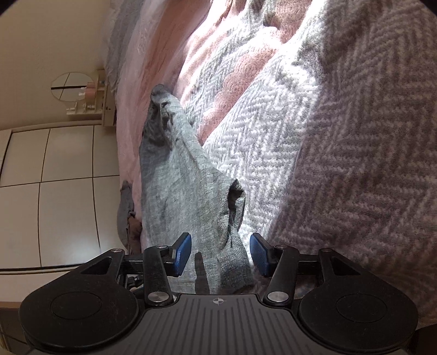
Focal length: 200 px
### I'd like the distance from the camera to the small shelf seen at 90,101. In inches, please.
73.2 inches

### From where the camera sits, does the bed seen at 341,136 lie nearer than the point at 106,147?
Yes

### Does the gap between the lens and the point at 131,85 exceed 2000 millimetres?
No

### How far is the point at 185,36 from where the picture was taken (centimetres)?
30.8 centimetres

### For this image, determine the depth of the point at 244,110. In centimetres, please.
15.9 centimetres

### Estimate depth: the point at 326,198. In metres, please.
0.089 metres

